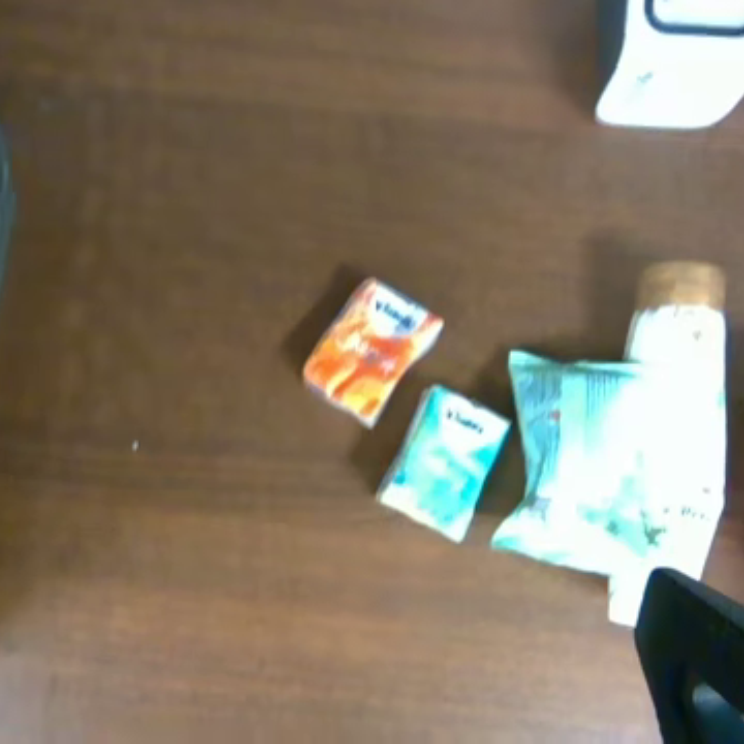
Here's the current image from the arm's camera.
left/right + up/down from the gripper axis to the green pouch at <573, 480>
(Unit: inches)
To center the green pouch at <573, 480> on the tool axis, the gripper moves 5.6 inches to the right and 5.5 inches down.

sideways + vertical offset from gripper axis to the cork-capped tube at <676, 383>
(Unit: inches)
In the end effector's frame, pointing the fingers straight at the cork-capped tube at <676, 383> calls for a shift of 8.2 inches to the right and 4.0 inches down.

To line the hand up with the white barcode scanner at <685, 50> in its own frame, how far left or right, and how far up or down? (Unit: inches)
Move 8.9 inches to the right and 2.8 inches up.

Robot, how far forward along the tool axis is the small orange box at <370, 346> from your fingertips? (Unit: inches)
11.5 inches ahead.

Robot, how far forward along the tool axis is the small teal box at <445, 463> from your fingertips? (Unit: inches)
9.8 inches ahead.

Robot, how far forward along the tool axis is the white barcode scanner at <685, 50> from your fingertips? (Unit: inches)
14.9 inches ahead.

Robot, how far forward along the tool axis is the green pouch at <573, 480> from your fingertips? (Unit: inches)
9.1 inches ahead.

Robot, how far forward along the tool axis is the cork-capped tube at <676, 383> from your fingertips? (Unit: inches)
10.6 inches ahead.

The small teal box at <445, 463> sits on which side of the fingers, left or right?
Right, no doubt.

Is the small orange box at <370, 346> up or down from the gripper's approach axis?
For pointing at the small orange box at <370, 346>, the required vertical shift in gripper coordinates is down.

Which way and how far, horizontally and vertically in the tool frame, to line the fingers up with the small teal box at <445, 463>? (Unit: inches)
The alignment correction needed for the small teal box at <445, 463> in the end effector's frame is 3.0 inches to the right and 5.5 inches down.

